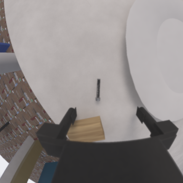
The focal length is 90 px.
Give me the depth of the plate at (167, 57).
9 cm
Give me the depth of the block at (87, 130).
11 cm
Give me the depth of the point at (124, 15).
8 cm
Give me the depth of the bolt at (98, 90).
11 cm
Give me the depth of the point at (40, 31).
9 cm
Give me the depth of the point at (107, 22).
9 cm
